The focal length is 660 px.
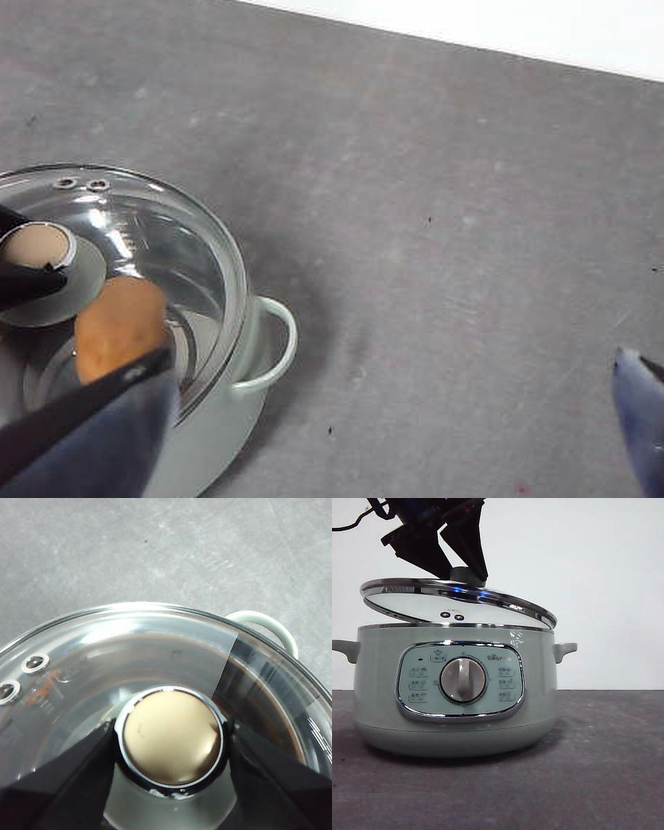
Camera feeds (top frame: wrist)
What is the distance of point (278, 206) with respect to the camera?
679mm

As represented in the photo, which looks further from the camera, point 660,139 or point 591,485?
point 660,139

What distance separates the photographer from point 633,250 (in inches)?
24.71

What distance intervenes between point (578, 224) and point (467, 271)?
0.428 feet

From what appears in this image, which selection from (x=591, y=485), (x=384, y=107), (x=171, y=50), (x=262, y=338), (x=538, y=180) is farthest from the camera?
(x=171, y=50)

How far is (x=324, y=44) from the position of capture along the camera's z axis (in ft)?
2.72

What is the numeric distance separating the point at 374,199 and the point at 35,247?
345 mm

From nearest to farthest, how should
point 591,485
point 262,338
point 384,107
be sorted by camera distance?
1. point 262,338
2. point 591,485
3. point 384,107

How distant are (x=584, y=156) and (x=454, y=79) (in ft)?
0.61

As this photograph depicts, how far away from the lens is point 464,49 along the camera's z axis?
81.7 cm

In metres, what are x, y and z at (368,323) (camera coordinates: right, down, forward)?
(0.033, 0.068, 0.598)

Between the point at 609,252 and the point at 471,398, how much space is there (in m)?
0.21

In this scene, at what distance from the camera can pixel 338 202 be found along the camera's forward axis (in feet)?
2.23

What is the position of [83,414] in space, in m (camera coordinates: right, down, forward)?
(-0.036, 0.024, 0.101)

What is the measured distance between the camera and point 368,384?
564mm

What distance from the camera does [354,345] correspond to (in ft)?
1.92

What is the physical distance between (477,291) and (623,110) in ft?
1.04

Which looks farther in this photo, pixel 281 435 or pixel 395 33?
pixel 395 33

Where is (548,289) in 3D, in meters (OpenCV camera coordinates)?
(0.206, 0.039, 0.608)

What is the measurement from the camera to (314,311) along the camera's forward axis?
1.994 ft

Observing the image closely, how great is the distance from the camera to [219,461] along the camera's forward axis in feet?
1.60

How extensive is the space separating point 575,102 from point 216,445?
0.56 m
